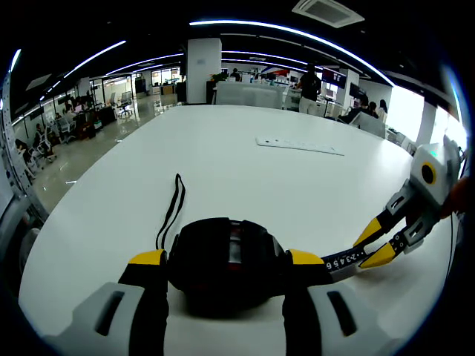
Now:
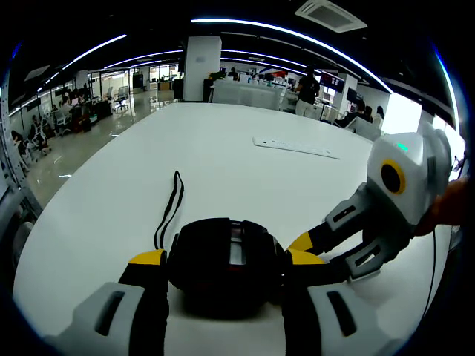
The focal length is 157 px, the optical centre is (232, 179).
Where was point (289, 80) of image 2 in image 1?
[292, 78]
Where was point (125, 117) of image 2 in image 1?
[130, 122]
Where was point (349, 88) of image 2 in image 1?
[352, 83]
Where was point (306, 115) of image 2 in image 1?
[309, 112]
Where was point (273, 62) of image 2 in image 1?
[274, 61]
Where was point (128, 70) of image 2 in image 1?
[130, 76]
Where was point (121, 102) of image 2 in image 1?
[125, 108]
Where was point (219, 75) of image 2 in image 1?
[221, 76]
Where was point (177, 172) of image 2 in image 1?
[178, 175]
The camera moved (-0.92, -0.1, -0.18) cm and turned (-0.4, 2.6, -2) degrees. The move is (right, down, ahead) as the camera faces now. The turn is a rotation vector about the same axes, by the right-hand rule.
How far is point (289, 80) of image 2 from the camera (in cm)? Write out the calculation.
Match in image 1: (292, 78)
Lens distortion: too large to triangulate
Depth ≈ 492.5 cm
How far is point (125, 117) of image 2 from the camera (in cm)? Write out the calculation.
Match in image 1: (130, 122)
Lens distortion: too large to triangulate
Depth ≈ 311.5 cm
